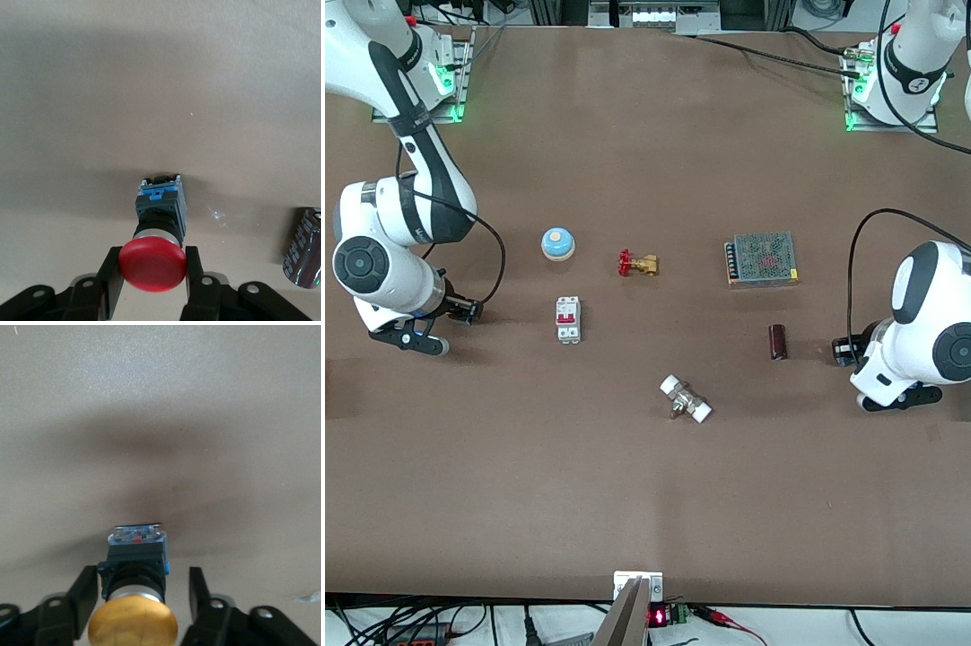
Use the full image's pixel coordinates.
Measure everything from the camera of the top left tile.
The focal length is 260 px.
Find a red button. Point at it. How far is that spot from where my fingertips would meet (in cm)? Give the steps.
Where the fingertips would meet: at (154, 261), depth ≈ 16.4 cm
Red button: at (154, 265), depth ≈ 13.5 cm
Ahead = object depth - fingertip depth = 13.5 - 16.4 = -2.9 cm
Right of the fingertips ≈ 0.2 cm
Down from the fingertips ≈ -0.9 cm
Distance = √(ahead² + right² + down²) = √((-2.9)² + 0.2² + (-0.9)²) = 3.0 cm
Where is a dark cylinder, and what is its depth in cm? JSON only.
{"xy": [313, 247], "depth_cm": 19.7}
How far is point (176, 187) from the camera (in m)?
0.181
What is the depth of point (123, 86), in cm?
17.3
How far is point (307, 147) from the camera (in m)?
0.188
